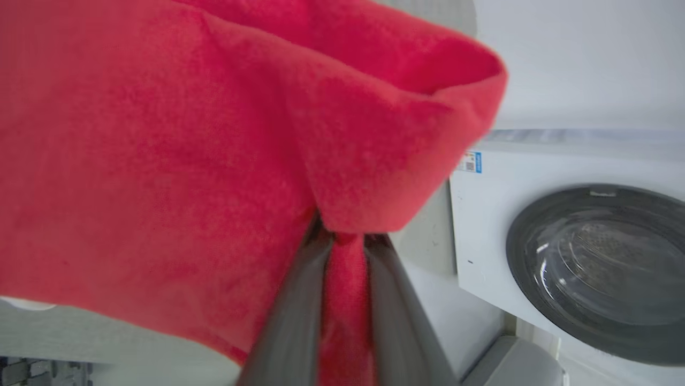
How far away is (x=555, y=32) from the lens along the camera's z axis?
1.634ft

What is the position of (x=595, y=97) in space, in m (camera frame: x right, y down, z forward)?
(0.601, -0.221, 0.597)

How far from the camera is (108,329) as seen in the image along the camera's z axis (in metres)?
0.17

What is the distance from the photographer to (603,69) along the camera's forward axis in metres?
0.52

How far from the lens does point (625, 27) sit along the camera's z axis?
16.82 inches

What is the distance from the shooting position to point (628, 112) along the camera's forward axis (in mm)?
589

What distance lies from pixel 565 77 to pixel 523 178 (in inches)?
9.83

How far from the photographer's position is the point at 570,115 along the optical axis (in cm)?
63.4

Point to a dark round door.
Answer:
(588, 268)

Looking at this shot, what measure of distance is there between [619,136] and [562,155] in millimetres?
154

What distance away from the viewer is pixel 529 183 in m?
0.59

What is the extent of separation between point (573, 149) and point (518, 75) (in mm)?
224

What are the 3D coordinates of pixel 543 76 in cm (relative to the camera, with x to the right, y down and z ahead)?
(48.0, -27.0, 60.8)

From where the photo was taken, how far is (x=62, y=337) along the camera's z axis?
16.4 centimetres
